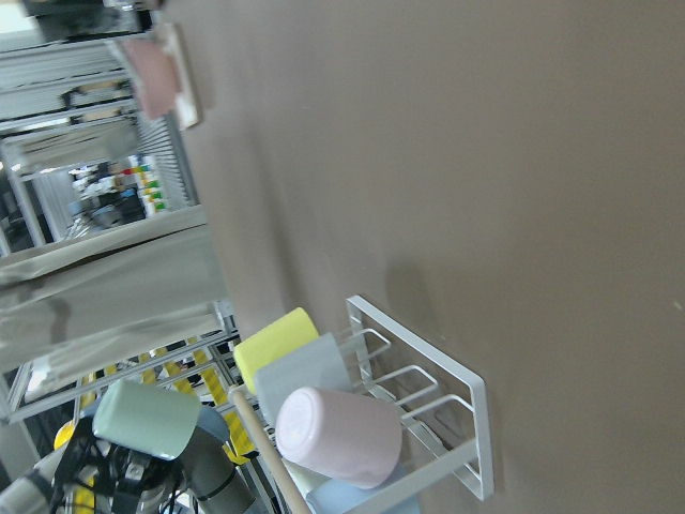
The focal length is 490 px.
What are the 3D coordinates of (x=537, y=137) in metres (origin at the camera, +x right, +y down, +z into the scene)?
(0.100, -0.061, 0.255)

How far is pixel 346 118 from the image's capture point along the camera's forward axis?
40.9 cm

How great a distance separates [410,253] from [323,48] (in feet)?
0.587

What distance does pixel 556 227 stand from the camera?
26.9 cm

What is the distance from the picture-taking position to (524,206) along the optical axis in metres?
0.281

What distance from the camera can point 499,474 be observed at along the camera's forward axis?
440mm

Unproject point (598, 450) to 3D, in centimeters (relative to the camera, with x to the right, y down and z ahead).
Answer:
(16.2, 12.4, 31.4)

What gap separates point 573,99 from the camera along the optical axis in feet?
0.748

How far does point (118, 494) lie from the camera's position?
21.55 inches

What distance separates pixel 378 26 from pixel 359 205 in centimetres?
16.4

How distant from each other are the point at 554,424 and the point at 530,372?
40 millimetres

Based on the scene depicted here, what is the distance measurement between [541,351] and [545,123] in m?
0.151

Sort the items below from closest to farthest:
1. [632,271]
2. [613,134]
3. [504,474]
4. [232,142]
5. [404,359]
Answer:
[613,134] < [632,271] < [504,474] < [404,359] < [232,142]

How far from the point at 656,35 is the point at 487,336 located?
0.758 feet

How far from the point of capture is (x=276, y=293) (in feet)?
2.700

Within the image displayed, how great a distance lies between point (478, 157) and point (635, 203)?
9.5 cm

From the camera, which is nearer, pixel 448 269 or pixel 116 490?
pixel 448 269

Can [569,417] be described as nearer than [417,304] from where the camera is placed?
Yes

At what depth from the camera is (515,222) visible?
0.959 feet

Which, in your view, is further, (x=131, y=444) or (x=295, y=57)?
(x=131, y=444)

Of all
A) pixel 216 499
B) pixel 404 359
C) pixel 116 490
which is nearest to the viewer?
pixel 404 359

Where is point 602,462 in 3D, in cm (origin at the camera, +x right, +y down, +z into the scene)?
(16.6, 13.3, 31.7)

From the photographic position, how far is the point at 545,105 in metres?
0.243
